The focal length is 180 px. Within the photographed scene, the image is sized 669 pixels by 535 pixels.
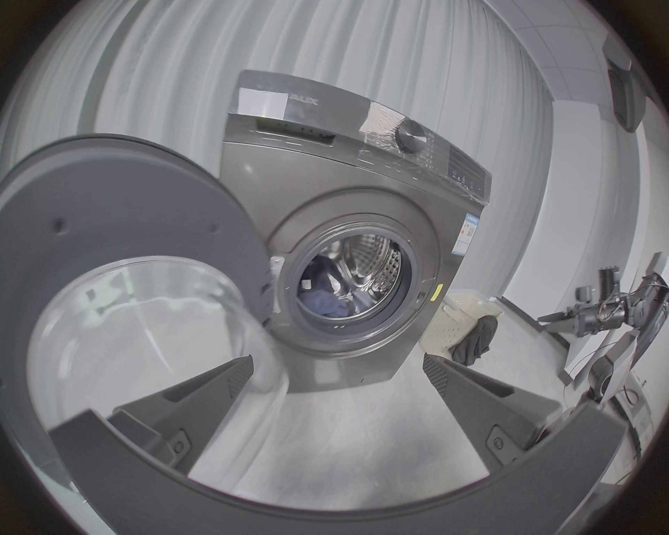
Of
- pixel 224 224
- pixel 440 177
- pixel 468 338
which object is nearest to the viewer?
pixel 224 224

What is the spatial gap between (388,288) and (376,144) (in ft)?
1.326

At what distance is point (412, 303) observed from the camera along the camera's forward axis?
48.0 centimetres

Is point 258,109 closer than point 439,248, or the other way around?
point 258,109

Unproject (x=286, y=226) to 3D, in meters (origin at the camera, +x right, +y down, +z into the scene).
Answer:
(-0.084, -0.070, 0.308)

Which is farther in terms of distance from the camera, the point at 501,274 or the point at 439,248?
the point at 501,274

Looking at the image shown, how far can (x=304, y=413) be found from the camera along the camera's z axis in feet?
1.690

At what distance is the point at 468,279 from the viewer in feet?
4.798

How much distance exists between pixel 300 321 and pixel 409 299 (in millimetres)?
292

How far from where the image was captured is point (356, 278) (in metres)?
0.773

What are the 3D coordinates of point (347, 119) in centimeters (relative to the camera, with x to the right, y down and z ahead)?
(2.0, -23.0, 23.2)

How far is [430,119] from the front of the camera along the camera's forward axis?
701mm

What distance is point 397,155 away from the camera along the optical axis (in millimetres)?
272

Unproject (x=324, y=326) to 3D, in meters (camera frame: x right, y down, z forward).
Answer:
(-0.029, 0.168, 0.494)

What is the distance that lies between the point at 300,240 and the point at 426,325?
1.624 ft

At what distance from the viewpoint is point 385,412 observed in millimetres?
567

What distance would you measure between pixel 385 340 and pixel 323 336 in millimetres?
203

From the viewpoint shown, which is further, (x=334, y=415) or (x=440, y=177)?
(x=334, y=415)

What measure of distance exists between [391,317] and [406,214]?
284mm

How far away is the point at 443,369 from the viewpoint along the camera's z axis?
0.249 feet

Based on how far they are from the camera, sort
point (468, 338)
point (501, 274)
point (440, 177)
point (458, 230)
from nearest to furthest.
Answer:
point (440, 177) < point (458, 230) < point (468, 338) < point (501, 274)

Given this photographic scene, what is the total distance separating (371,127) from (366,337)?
1.629 ft

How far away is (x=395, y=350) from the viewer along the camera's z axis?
569 mm
